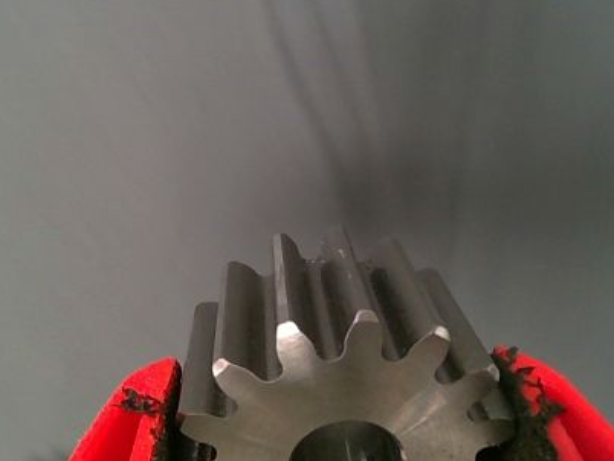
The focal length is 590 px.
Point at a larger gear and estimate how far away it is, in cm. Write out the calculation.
Pixel: (342, 411)
Edges: (181, 395), (504, 417)
Apparent span = √((504 - 181)² + (417 - 395)²) = 324 px
True span ≈ 4.5 cm
Distance = focal length × true span / apparent span = 590 × 4.5 / 324 = 8.2 cm
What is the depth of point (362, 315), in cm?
7.5
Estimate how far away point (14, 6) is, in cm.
16.2
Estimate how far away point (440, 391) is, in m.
0.079
